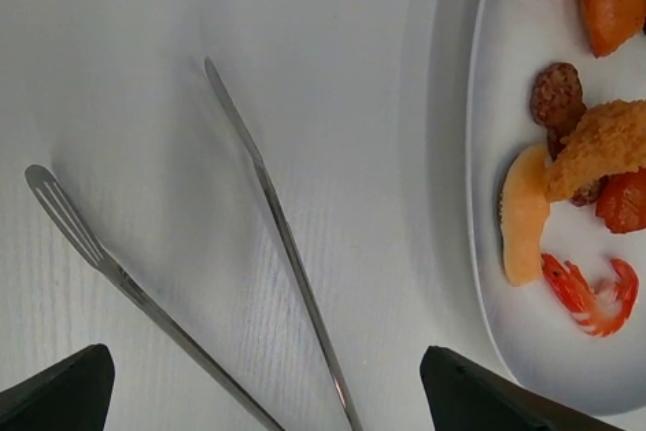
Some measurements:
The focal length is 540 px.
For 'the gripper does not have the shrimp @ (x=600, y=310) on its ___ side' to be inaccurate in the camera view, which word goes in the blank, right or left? right
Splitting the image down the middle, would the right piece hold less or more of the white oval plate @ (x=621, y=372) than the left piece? more
